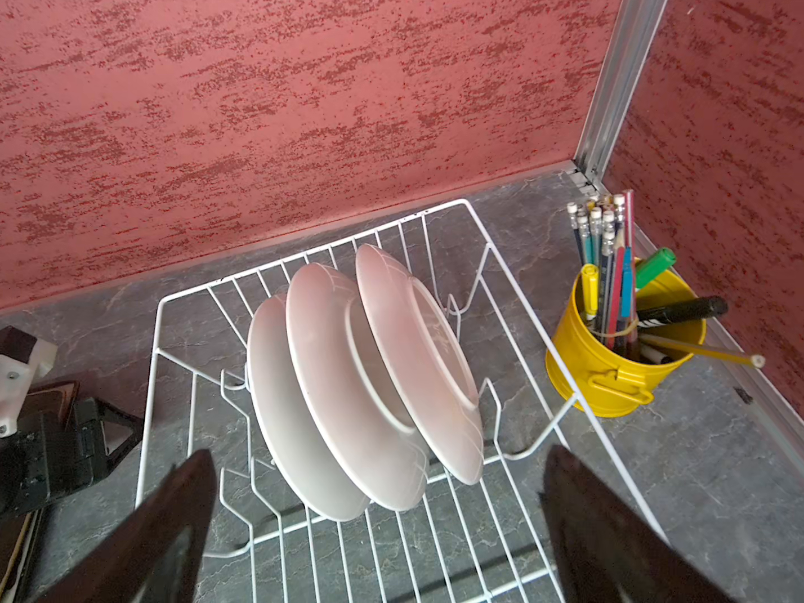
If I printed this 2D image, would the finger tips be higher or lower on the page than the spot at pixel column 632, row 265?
lower
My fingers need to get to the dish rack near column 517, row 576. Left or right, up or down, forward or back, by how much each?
115 millimeters to the right, 256 millimeters down, 97 millimeters forward
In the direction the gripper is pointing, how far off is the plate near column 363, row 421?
roughly 117 millimeters
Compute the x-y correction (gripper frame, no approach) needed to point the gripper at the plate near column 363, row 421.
4 millimeters to the left, 118 millimeters down
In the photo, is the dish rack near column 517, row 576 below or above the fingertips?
below
